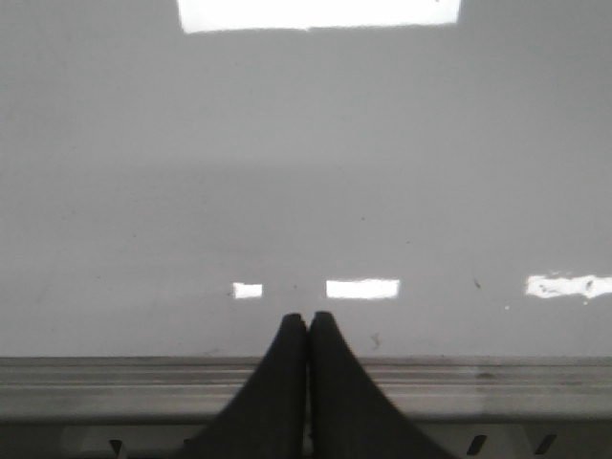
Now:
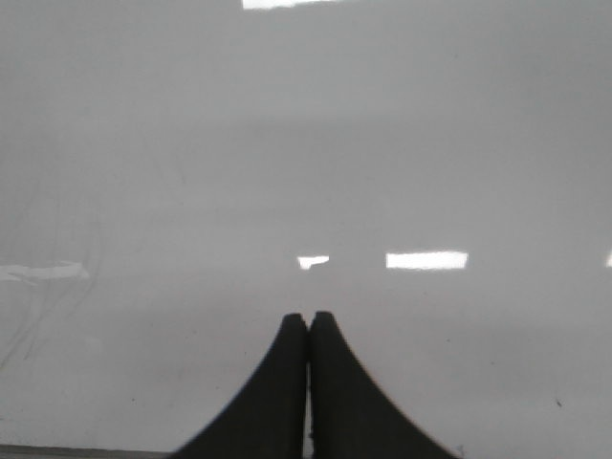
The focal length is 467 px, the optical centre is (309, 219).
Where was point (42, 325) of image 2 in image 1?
out of view
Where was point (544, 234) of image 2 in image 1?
[464, 116]
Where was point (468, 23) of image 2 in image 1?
out of view
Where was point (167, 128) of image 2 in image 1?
out of view
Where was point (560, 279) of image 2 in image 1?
[480, 163]
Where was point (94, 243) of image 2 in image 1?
out of view
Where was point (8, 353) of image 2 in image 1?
out of view
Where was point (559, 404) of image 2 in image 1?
[481, 295]
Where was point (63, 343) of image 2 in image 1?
out of view
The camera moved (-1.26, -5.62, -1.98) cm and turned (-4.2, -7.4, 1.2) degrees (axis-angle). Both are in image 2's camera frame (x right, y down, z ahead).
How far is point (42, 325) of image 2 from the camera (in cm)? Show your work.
In image 1: out of view, so can't triangulate
Depth by eye ≈ 19.7 cm
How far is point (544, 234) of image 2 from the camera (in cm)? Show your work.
In image 1: (464, 116)
Lens distortion: small
Without the rotation = (464, 116) rotated by (4.2, 7.4, -1.2) degrees = (536, 69)
Disparity in y = 69 − 234 = -165 px
Pixels from centre = 69 − 219 = -150 px
Depth = (focal length × move down − pixels from centre × move ahead) / disparity = (467 × (-5.62) − (-150) × (-1.98)) / (-165) = (-2624.54 − 297) / (-165) = -2921.54 / (-165) = 17.7 cm
